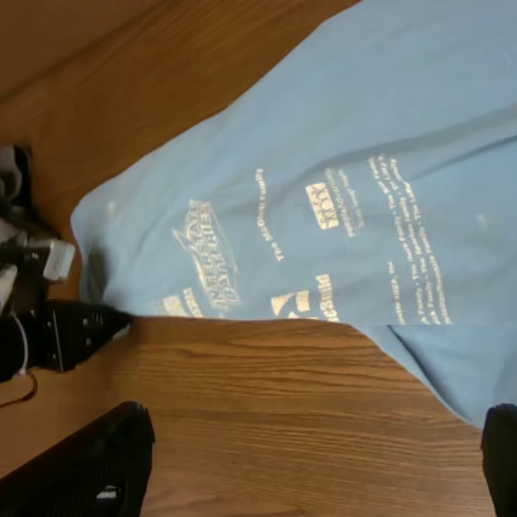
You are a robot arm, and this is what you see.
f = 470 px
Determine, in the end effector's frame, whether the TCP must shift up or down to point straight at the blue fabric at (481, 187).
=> Move the gripper down.
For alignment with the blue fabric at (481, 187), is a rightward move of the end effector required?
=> Yes.
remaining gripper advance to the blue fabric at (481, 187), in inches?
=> Looks like 10.4 inches.
